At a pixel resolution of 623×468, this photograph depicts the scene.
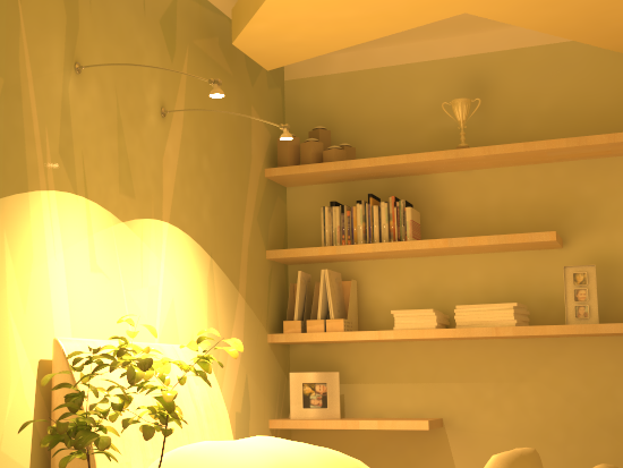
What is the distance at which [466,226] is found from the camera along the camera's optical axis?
4.83 meters

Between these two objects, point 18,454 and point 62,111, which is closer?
point 18,454

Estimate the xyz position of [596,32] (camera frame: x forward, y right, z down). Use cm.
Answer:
(423, 116, -83)

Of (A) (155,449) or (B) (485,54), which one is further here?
(B) (485,54)

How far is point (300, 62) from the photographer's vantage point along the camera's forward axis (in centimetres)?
522

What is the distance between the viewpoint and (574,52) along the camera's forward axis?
15.6 feet

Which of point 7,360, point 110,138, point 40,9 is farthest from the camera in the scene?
point 110,138

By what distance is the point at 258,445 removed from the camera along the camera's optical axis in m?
3.16

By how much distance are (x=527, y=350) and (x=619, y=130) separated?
107cm

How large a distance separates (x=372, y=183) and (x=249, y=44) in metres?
1.11

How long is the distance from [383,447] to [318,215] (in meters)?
1.17

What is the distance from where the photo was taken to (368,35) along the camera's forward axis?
416 centimetres

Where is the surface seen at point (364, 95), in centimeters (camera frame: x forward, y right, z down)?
(508, 26, -69)

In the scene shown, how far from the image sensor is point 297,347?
5023 millimetres

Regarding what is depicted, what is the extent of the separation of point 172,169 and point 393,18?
1.05m

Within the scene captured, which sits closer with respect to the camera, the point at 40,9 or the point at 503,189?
the point at 40,9

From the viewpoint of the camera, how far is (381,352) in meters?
4.88

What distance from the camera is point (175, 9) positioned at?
4038mm

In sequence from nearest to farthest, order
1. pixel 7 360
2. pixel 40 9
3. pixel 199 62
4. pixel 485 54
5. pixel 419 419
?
1. pixel 7 360
2. pixel 40 9
3. pixel 199 62
4. pixel 419 419
5. pixel 485 54

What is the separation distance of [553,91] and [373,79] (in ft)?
2.85

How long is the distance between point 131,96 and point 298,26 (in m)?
0.79

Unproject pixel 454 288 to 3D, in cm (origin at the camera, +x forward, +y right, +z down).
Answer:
(481, 67, 26)

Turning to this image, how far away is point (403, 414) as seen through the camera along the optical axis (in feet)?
15.8
